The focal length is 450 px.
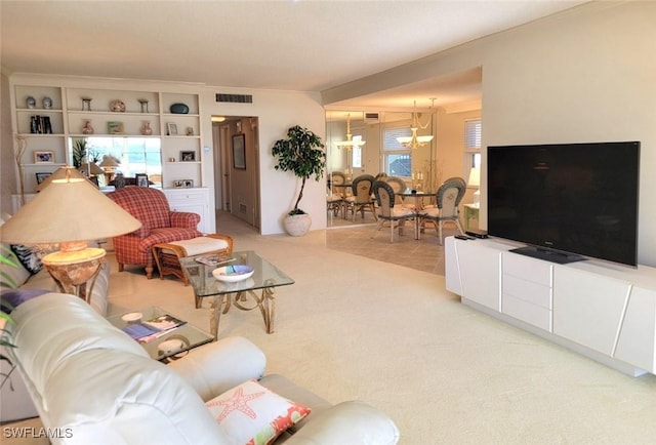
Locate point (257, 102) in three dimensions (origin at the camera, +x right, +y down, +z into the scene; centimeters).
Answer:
(-126, -217, 808)

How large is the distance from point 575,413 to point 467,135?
7188mm

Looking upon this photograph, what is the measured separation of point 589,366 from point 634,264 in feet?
2.43

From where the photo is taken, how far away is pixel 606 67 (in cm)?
351

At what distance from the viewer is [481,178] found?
187 inches

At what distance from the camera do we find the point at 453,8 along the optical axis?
12.1 ft

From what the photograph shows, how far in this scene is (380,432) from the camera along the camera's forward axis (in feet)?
4.51

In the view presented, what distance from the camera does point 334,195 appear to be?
9.37m

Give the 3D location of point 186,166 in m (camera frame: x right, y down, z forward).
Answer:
(-2.46, -0.97, 7.78)

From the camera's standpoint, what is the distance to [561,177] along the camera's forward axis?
11.2 feet

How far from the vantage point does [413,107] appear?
362 inches

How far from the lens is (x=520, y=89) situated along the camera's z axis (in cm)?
424

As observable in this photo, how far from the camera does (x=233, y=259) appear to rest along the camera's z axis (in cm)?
414

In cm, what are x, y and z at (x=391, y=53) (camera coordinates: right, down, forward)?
(75, -200, 533)

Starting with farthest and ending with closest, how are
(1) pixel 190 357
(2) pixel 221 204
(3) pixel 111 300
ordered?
(2) pixel 221 204 → (3) pixel 111 300 → (1) pixel 190 357

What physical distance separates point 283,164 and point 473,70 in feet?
13.5

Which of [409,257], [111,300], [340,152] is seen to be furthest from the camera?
[340,152]

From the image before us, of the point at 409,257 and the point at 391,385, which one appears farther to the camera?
the point at 409,257

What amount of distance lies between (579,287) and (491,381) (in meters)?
0.93

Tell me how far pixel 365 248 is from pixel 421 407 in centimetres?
453

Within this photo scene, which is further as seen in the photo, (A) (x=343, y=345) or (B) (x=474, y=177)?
(B) (x=474, y=177)

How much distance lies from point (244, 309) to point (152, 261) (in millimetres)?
2007

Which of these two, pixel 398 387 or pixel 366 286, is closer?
pixel 398 387
